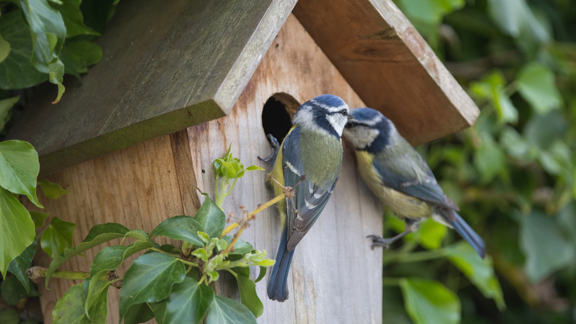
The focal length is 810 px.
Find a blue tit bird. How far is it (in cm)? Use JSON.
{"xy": [306, 177], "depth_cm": 44.7}
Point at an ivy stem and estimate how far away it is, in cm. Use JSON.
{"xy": [72, 275], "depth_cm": 40.5}
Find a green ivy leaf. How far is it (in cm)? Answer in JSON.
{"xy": [87, 244], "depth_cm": 38.3}
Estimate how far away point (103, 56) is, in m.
0.49
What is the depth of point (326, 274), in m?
0.48
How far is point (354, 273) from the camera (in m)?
0.50
